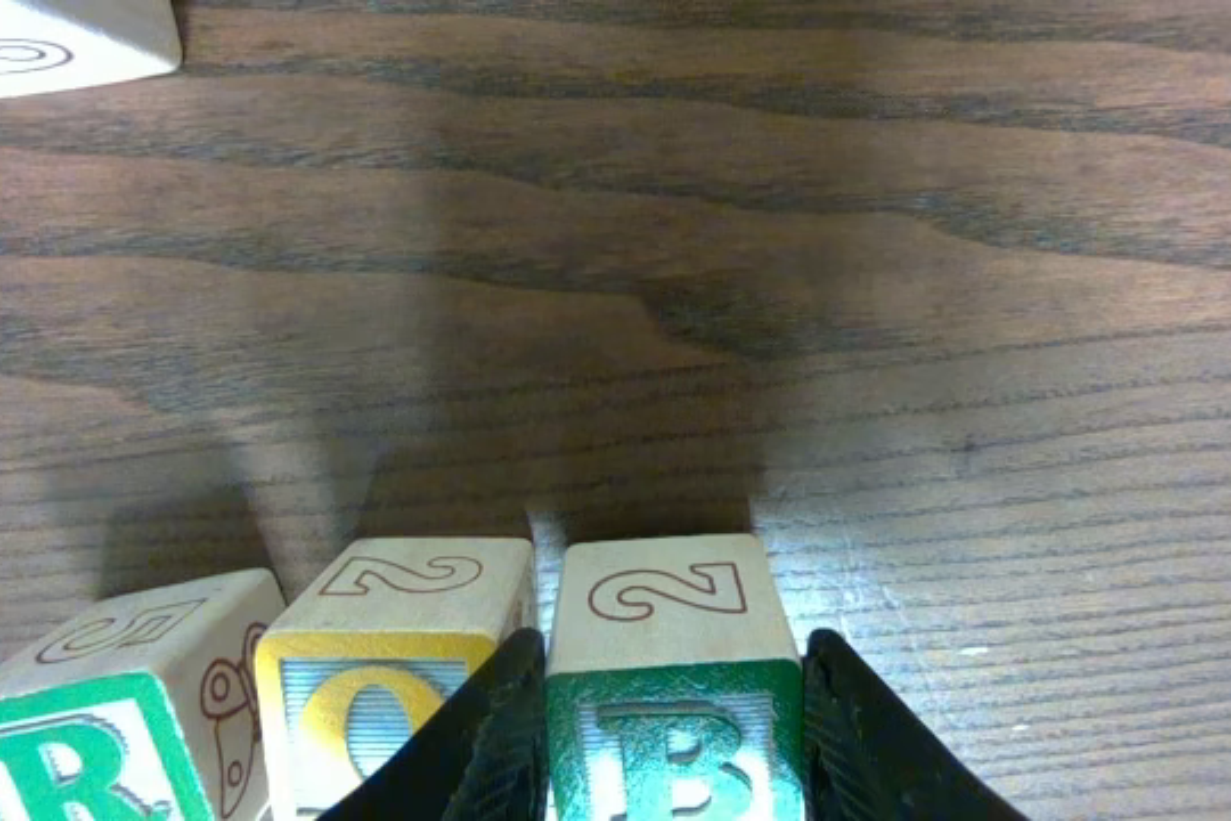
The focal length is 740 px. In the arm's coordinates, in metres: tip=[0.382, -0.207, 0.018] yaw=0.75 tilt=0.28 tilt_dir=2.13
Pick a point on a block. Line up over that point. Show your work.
Block: at (671, 660)
Going straight down, the gripper lands at: (657, 673)
Offset right in the image ≈ 0.000 m
Offset up in the image ≈ 0.009 m
Image right, in the arm's axes = (cos(yaw), sin(yaw)) = (cos(0.75), sin(0.75)) = (0.732, 0.682)
Image up, in the arm's axes = (-sin(yaw), cos(yaw)) = (-0.682, 0.732)
Move = offset right × image right + offset up × image up = 0.000 × (0.732, 0.682) + 0.009 × (-0.682, 0.732) = (-0.006, 0.007) m
Target = tip + move = (0.382, -0.207) + (-0.006, 0.007) = (0.376, -0.200) m
Distance to move = √((-0.006)² + 0.007²) = 0.009 m
Lined up before the move (within 0.02 m)? 0.009 < 0.02, so yes
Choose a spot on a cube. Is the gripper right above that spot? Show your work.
Cube: at (409, 612)
Going straight down, the gripper lands at: (657, 673)
Offset right in the image ≈ -0.031 m
Offset up in the image ≈ 0.009 m
Image right, in the arm's axes = (cos(yaw), sin(yaw)) = (cos(0.75), sin(0.75)) = (0.732, 0.682)
Image up, in the arm's axes = (-sin(yaw), cos(yaw)) = (-0.682, 0.732)
Move = offset right × image right + offset up × image up = -0.031 × (0.732, 0.682) + 0.009 × (-0.682, 0.732) = (-0.029, -0.015) m
Target = tip + move = (0.382, -0.207) + (-0.029, -0.015) = (0.353, -0.222) m
Distance to move = √((-0.029)² + (-0.015)²) = 0.033 m
Lined up (within 0.02 m)? 0.033 ≥ 0.02, so no
